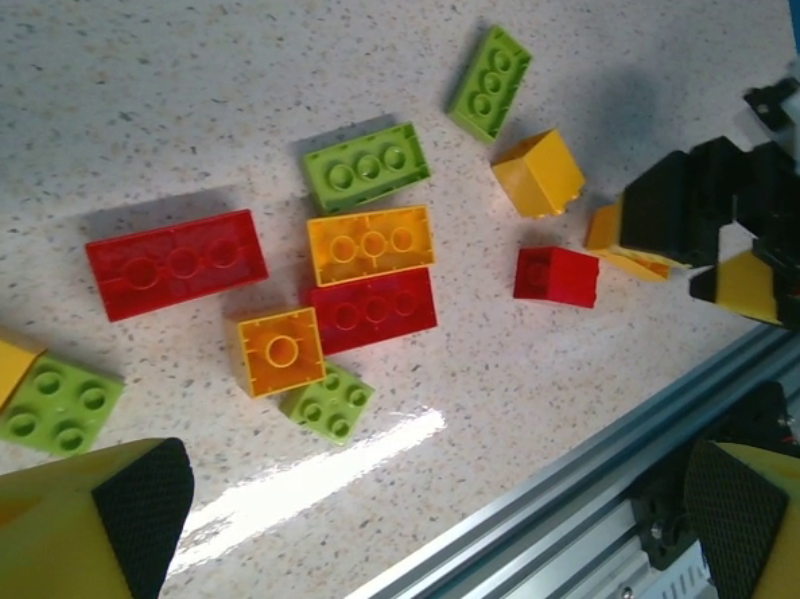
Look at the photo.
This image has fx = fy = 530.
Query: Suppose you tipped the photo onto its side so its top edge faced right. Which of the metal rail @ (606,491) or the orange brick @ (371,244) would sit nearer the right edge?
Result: the orange brick
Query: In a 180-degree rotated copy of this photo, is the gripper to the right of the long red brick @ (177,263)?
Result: no
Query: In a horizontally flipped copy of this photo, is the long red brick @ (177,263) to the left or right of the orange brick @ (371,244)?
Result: right
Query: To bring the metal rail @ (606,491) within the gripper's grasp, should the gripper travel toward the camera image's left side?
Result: no
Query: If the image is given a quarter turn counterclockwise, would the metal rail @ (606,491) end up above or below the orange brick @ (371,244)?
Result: above
